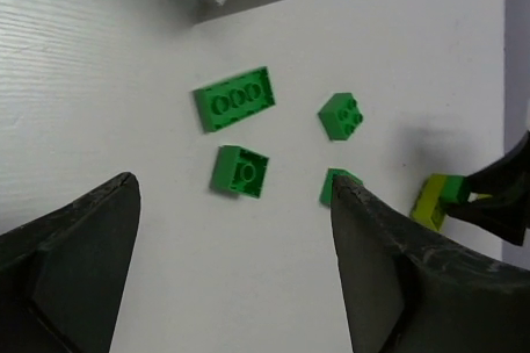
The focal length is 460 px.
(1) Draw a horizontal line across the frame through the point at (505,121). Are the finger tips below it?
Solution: yes
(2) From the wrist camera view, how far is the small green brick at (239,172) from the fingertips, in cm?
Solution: 18cm
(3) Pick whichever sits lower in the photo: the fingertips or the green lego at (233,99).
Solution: the fingertips
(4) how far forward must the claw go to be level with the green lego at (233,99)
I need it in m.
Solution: 0.15m
